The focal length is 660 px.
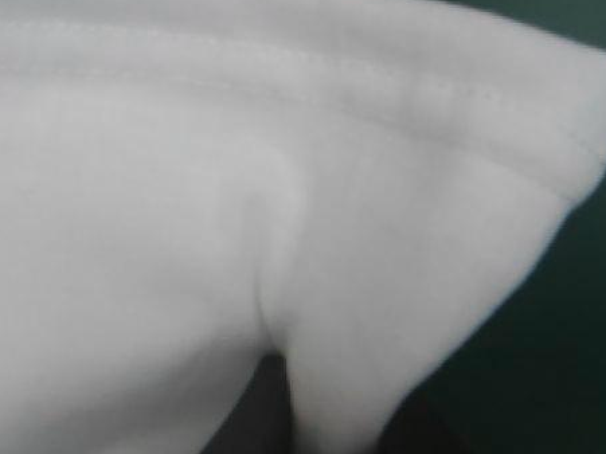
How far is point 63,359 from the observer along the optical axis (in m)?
0.12

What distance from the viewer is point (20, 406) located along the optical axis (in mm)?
121

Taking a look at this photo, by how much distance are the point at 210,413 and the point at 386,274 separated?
0.04 metres

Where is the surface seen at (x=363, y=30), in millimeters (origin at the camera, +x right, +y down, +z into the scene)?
(10, -33, 112)

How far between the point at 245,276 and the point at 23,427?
0.159ft

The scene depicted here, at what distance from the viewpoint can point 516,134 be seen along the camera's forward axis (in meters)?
0.11

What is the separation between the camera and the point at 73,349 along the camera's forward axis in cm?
12.1

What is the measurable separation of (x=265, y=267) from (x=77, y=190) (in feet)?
0.12

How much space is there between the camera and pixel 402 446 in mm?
86

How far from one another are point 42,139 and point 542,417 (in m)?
0.10

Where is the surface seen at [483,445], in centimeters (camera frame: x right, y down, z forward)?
(3.3, 4.0, 12.0)

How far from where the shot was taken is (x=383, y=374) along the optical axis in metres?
0.11

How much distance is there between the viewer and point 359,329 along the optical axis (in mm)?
110

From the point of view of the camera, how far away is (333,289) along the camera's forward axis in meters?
0.11

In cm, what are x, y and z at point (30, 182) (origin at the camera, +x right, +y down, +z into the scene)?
(-4.9, -0.8, 12.2)

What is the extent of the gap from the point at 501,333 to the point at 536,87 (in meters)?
0.04

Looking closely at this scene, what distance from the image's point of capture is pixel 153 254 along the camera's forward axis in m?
0.12
